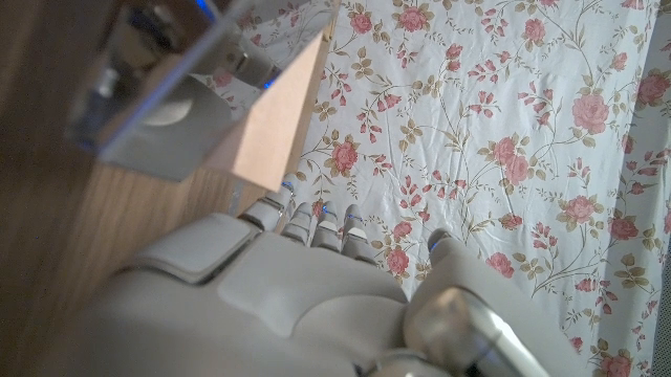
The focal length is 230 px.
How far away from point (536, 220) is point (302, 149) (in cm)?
54.6

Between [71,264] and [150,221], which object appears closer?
[71,264]

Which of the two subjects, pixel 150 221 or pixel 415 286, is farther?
pixel 415 286

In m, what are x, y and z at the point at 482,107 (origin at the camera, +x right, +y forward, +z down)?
(0.328, 0.535, -0.190)

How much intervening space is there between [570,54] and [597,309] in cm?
54.0

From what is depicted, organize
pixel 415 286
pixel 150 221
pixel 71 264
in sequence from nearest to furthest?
pixel 71 264
pixel 150 221
pixel 415 286

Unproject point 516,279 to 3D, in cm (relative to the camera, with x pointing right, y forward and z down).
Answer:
(39.9, 52.6, 17.1)

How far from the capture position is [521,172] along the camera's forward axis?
1.742 feet

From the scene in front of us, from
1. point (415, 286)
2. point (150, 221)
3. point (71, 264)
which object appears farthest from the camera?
point (415, 286)

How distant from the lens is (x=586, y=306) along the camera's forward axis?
520 millimetres

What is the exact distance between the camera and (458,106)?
0.535 m

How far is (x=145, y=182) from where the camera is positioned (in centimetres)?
12.4

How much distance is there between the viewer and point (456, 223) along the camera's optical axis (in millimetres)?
527

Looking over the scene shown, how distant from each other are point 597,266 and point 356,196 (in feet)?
1.840

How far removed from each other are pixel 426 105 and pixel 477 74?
5.39 inches

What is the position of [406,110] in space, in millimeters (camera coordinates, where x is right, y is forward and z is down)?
(152, 533, -183)

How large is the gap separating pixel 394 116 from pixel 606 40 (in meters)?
0.513

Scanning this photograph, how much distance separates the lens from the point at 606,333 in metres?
0.528

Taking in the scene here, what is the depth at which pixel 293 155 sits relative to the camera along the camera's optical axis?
44.6 cm

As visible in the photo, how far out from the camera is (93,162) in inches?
3.76

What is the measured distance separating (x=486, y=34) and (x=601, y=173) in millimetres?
392

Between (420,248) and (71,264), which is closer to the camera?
(71,264)

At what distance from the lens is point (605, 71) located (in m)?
0.533
